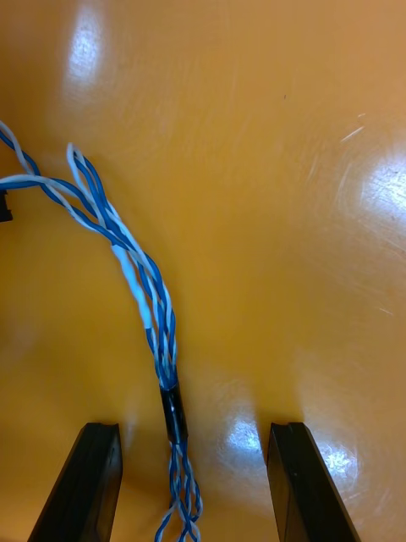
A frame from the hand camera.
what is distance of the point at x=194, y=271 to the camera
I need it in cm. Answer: About 8.6 cm.
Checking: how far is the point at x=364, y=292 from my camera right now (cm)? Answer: About 8.7 cm.
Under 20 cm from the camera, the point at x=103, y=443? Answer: Yes.
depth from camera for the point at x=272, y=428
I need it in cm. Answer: About 9.8 cm.
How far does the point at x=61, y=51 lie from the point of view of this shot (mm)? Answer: About 71 mm.
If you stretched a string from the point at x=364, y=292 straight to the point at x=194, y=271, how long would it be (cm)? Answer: About 4.5 cm.
